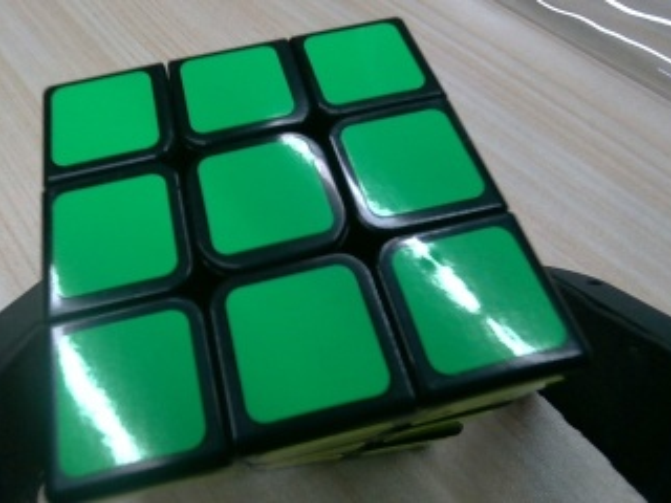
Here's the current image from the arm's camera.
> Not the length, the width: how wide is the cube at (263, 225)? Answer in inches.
0.6 inches
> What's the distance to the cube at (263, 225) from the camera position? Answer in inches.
2.0 inches
